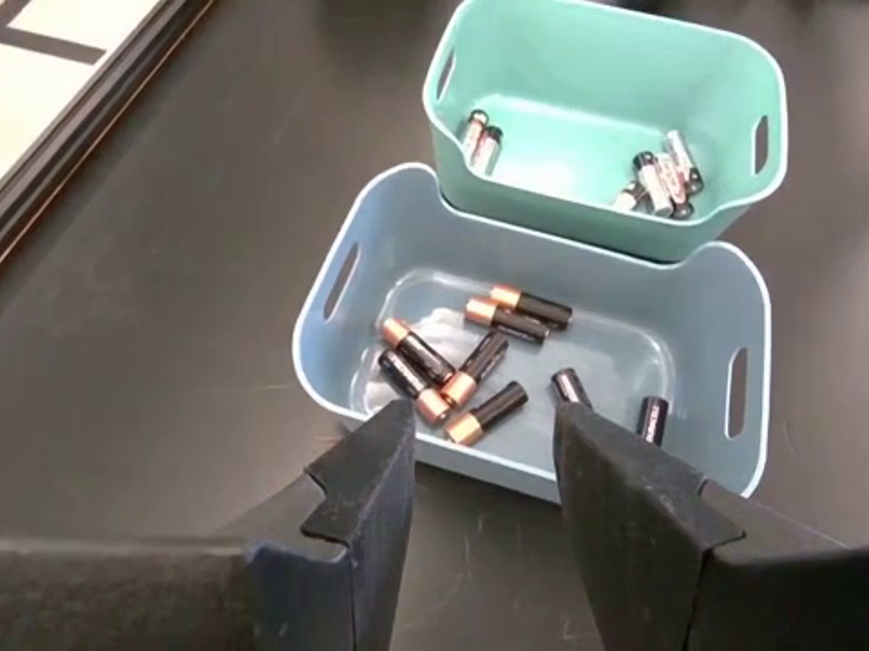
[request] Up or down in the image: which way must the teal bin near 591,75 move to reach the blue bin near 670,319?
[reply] down
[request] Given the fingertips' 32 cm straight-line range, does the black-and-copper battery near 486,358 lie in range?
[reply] yes
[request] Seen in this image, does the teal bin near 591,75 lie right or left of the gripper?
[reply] right
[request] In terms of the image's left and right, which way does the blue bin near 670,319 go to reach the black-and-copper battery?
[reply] left
